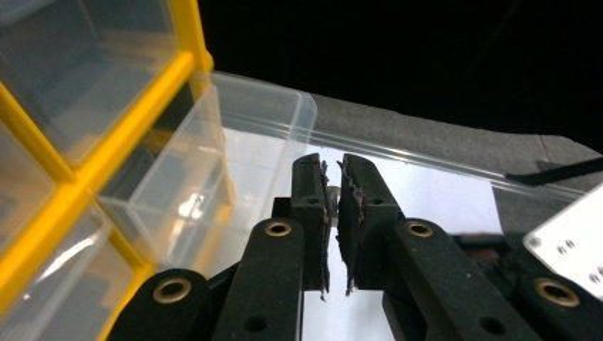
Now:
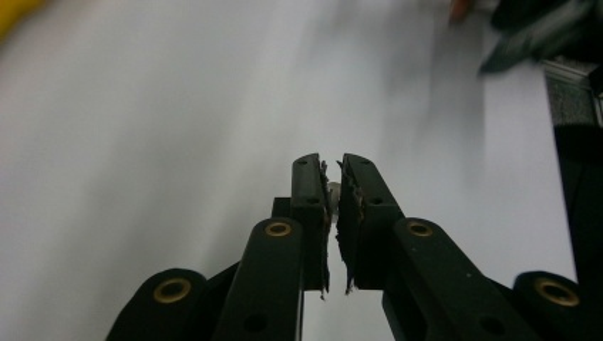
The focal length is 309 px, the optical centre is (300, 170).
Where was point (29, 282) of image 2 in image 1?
out of view
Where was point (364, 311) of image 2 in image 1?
out of view
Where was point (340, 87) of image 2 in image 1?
out of view
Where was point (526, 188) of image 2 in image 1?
out of view
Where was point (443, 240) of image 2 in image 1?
on the gripper
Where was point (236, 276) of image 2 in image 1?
on the gripper
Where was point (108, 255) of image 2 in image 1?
out of view
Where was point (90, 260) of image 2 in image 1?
out of view
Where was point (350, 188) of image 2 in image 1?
on the gripper
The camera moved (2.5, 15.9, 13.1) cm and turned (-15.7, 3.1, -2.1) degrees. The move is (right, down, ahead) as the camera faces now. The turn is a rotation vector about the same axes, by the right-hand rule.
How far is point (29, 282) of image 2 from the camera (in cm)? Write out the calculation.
In image 1: out of view, so can't triangulate
Depth: about 13.0 cm
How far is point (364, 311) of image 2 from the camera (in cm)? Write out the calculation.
In image 1: out of view, so can't triangulate
Depth: about 14.4 cm
